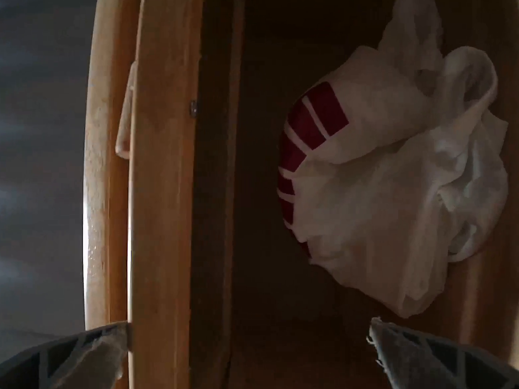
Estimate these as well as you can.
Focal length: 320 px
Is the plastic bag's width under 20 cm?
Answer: Yes.
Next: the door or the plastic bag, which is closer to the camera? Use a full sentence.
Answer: For the door versus the plastic bag, closer to the camera is the door.
